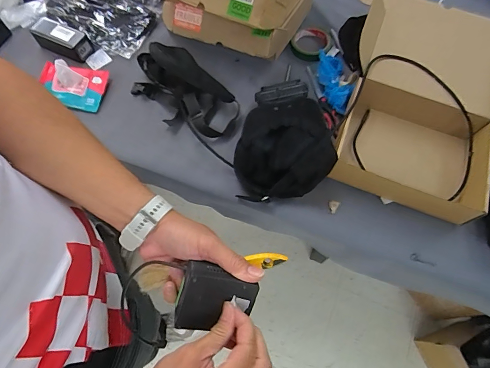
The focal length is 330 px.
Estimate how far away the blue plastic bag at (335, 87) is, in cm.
71.0
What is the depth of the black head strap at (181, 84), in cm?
69.3
